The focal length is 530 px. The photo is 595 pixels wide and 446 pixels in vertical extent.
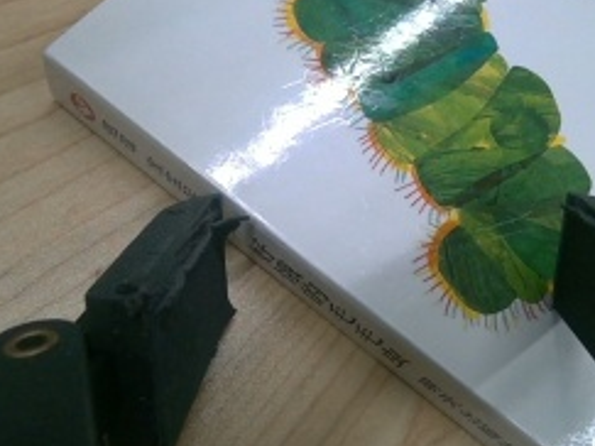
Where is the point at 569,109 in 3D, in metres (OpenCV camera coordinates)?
(0.067, -0.028, 0.126)

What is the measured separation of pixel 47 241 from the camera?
0.107 m

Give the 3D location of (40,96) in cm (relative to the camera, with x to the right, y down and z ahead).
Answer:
(-5.6, -2.8, 11.9)

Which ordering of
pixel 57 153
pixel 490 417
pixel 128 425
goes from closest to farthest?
pixel 128 425 → pixel 490 417 → pixel 57 153

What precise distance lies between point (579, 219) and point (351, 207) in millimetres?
39

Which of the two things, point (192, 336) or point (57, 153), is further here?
point (57, 153)

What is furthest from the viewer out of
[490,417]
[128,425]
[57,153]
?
[57,153]

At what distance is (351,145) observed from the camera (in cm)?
9.9

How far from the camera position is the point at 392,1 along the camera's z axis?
12.3 cm

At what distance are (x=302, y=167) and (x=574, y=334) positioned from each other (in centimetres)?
5.9

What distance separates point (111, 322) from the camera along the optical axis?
2.54 inches

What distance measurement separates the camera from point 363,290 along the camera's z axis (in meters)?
0.092

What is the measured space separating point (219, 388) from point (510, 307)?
57 millimetres

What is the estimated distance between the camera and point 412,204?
98 millimetres

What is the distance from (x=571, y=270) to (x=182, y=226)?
66 millimetres

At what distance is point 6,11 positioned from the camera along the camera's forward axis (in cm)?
12.5

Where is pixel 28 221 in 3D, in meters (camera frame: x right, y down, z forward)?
(-0.052, 0.000, 0.108)

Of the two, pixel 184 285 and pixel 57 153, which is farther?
pixel 57 153

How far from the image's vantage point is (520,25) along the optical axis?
0.134 meters

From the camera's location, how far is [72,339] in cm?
6.4

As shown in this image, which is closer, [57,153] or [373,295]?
[373,295]

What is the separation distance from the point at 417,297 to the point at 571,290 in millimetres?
27

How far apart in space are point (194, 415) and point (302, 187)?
1.84 inches
